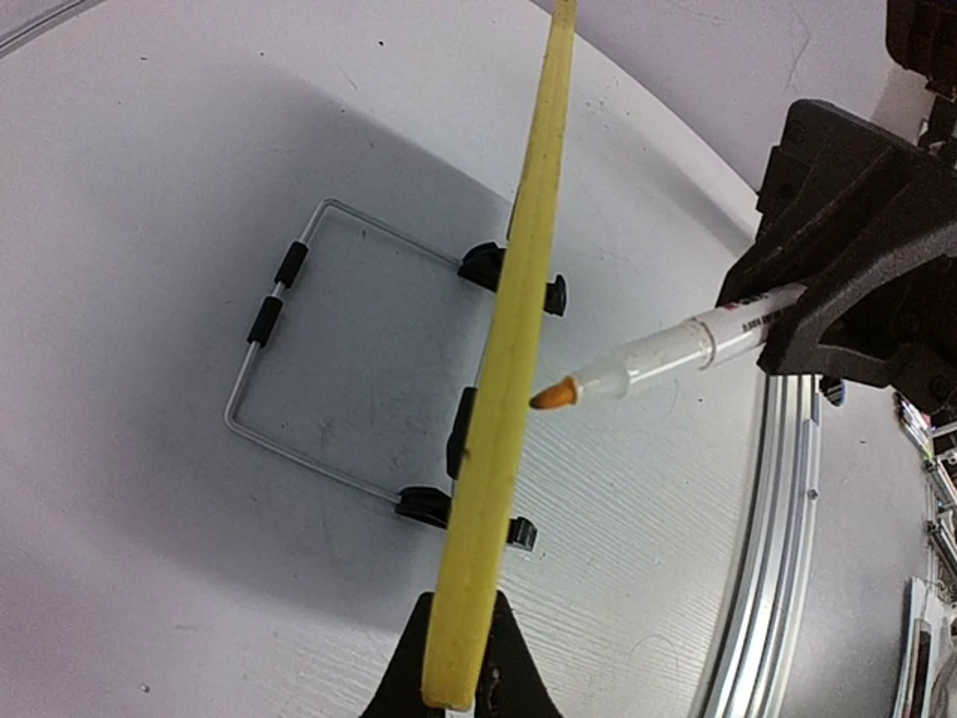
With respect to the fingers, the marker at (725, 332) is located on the right.
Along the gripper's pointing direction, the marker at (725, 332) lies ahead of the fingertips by 2.0 cm.
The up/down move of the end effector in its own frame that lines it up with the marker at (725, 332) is 5.2 cm up.
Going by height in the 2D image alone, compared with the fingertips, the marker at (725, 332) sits higher.
